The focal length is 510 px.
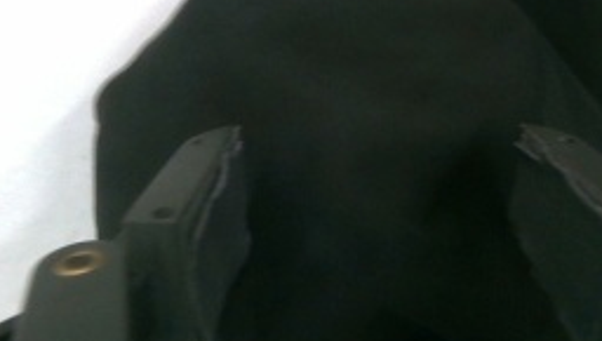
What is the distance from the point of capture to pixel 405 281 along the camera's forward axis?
4.99 inches

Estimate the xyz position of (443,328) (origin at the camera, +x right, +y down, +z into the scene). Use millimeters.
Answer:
(35, 38, 125)

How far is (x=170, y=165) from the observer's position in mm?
90

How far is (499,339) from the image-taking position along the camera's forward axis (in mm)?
129

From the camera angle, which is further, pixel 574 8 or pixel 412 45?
pixel 574 8

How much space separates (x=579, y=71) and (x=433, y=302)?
0.399 feet

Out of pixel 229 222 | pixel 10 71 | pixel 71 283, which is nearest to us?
pixel 71 283

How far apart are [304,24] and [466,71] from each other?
0.054m

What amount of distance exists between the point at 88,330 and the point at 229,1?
0.405 feet

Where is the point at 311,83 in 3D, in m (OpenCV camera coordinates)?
(0.003, -0.025, 0.147)

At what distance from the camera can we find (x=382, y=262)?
0.127 meters

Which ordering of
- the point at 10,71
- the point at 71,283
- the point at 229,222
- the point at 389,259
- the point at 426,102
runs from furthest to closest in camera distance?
1. the point at 10,71
2. the point at 426,102
3. the point at 389,259
4. the point at 229,222
5. the point at 71,283

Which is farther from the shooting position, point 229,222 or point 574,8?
point 574,8

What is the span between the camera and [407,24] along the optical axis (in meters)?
0.161

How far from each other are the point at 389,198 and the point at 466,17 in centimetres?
7.4

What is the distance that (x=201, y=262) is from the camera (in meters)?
0.076

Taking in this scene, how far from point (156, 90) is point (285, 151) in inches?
1.58

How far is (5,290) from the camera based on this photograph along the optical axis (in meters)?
0.146

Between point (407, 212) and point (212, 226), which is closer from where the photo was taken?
point (212, 226)

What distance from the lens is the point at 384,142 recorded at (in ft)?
0.454

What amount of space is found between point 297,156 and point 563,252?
0.073 m

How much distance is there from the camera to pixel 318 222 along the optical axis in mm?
131

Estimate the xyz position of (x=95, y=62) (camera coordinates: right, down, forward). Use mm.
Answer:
(-73, -39, 183)
